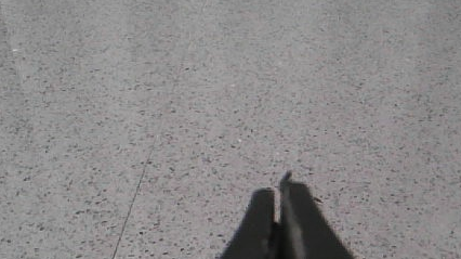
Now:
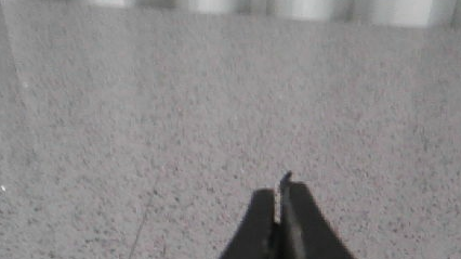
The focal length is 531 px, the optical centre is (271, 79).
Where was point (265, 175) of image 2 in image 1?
[264, 144]
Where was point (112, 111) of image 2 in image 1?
[104, 77]
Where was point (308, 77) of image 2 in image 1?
[309, 44]
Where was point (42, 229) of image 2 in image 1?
[31, 199]
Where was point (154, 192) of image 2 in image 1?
[148, 162]
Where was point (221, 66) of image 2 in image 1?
[218, 32]
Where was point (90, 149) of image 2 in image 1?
[81, 117]
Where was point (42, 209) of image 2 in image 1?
[31, 179]
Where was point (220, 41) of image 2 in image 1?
[217, 6]
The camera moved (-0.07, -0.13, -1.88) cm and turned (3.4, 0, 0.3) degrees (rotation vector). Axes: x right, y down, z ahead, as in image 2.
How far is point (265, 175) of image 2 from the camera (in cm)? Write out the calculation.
Match in image 1: (264, 144)
Lens distortion: small
Corrected for the turn = (264, 144) rotated by (-3.4, 0, -0.3) degrees = (264, 176)
Shift in x = 264 - 265 = -1 px, too small to triangulate
Estimated depth ≈ 42.3 cm
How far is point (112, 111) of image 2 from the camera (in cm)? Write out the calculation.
Match in image 1: (104, 77)
Lens distortion: small
Corrected for the turn = (104, 77) rotated by (-3.4, 0, -0.3) degrees = (104, 109)
Shift in x = 104 - 112 = -8 px, too small to triangulate
Estimated depth ≈ 48.8 cm
